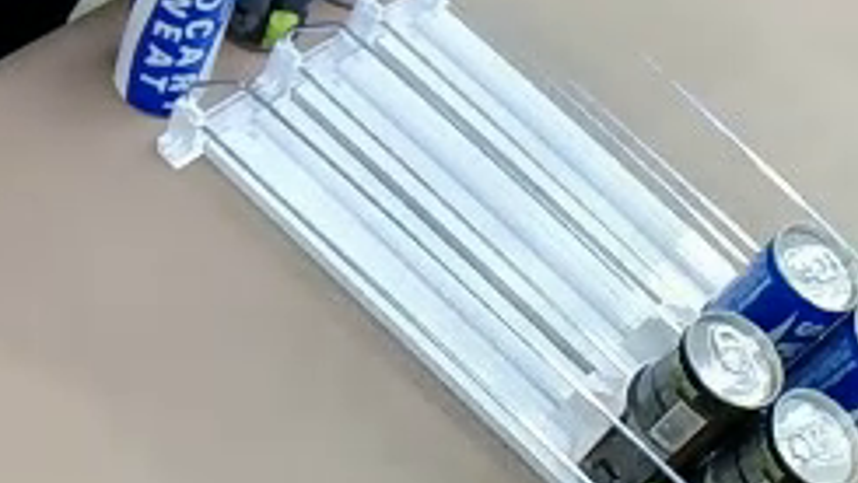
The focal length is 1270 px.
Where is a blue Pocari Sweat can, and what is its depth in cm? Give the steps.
Position in the image: (800, 285)
Edges: (754, 257), (828, 331)
Apparent size = sqrt((828 - 754)^2 + (331 - 257)^2) = 105 px
True size: about 5.1 cm
Depth = focal length * true size / apparent size = 1270 * 5.1 / 105 = 61.7 cm
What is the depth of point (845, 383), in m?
0.602
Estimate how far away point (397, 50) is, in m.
0.754
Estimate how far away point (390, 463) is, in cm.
62.6
